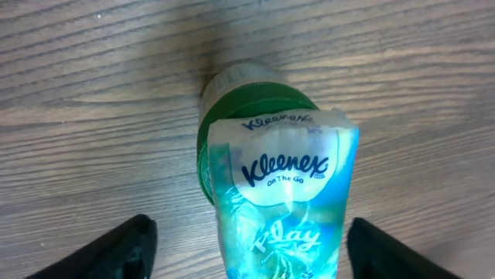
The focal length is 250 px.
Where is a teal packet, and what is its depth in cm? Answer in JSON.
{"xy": [282, 153], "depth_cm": 8.7}
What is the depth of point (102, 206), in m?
0.207
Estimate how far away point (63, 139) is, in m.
0.178
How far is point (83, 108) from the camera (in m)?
0.171
